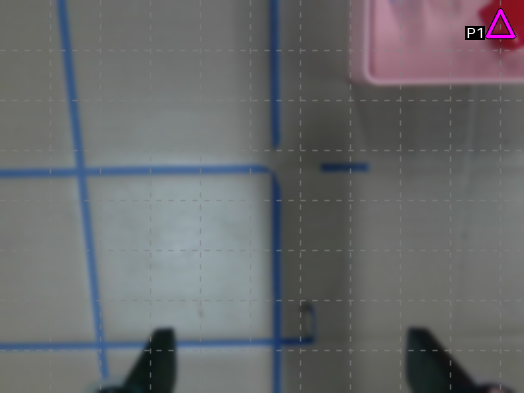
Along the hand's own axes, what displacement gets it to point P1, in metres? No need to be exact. right by 0.25 m, then up by 0.22 m, then forward by 0.29 m
